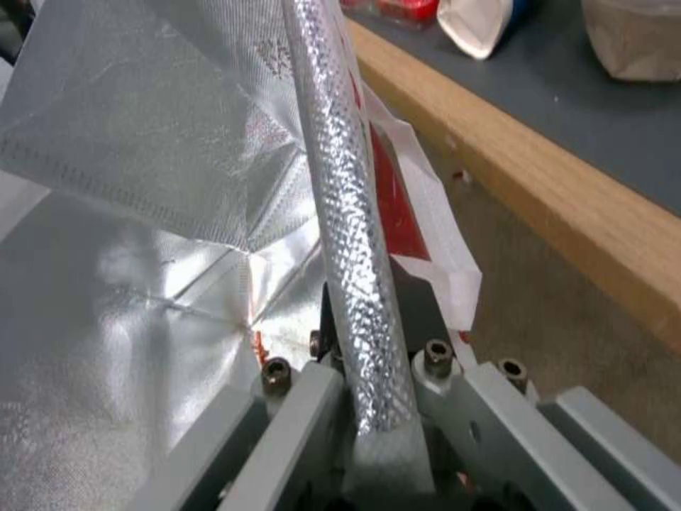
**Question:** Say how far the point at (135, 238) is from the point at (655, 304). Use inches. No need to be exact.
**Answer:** About 12 in.

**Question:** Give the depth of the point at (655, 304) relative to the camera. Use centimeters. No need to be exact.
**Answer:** About 15 cm.

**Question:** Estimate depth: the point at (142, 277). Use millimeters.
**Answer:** About 242 mm.

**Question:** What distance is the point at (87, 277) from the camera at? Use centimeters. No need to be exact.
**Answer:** About 23 cm.

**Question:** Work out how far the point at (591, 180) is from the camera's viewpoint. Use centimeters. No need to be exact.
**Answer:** About 19 cm.

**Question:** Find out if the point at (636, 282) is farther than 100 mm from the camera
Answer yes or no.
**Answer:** Yes.

